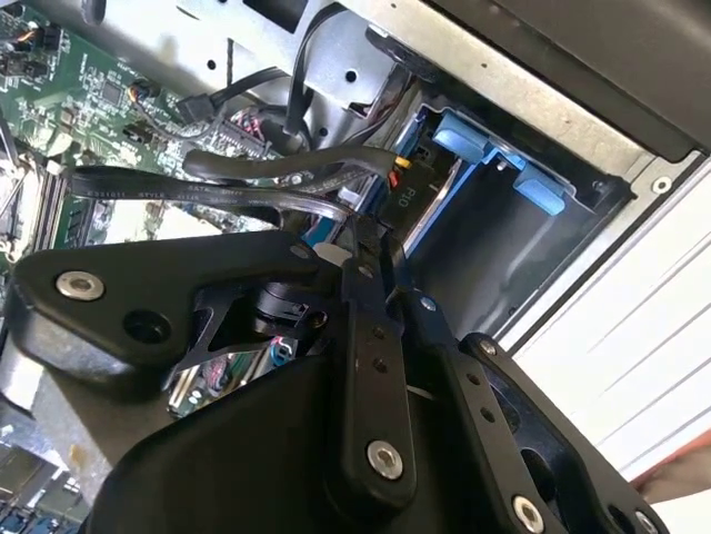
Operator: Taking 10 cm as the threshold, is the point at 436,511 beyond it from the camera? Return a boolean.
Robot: False
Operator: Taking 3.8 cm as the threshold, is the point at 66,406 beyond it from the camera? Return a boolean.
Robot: True
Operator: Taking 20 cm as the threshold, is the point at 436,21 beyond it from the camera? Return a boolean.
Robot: False
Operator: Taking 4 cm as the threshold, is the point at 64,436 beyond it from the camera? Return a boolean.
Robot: True
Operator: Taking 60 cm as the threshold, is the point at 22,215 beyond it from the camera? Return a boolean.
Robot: False
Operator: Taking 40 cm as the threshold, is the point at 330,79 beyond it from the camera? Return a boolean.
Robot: False
